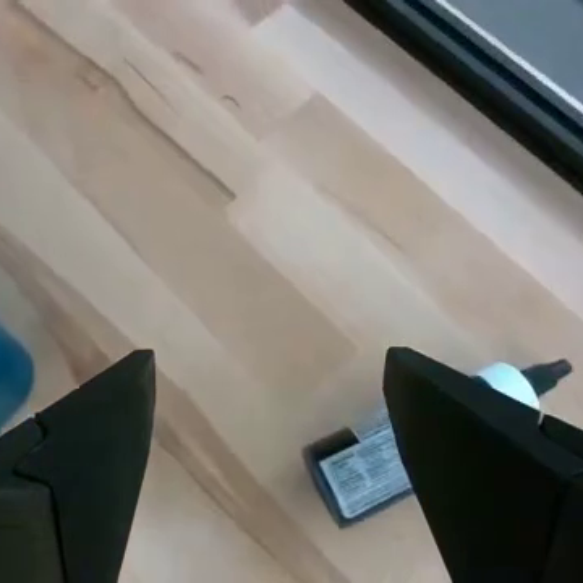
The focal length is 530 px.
**Question:** Suppose you drive the end effector forward by 5 cm. Would you still come up short of the small bottle seen at (366, 472)?
**Answer:** Yes

**Question:** From the wrist cam's point of view, where is the small bottle seen at (366, 472) relative to the gripper's aim, horizontally and vertically?
**Answer:** 4.1 cm to the right and 8.2 cm down.

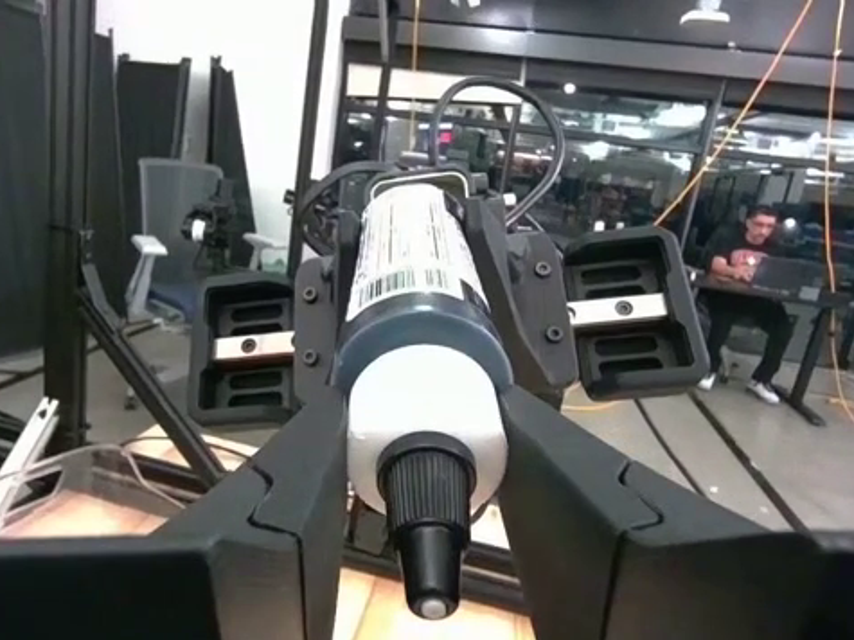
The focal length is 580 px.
**Question:** From the wrist cam's point of view, where is the bottle seen at (416, 306) relative to the gripper's aim, horizontally and vertically?
**Answer:** 0.4 cm to the left and 2.2 cm up.

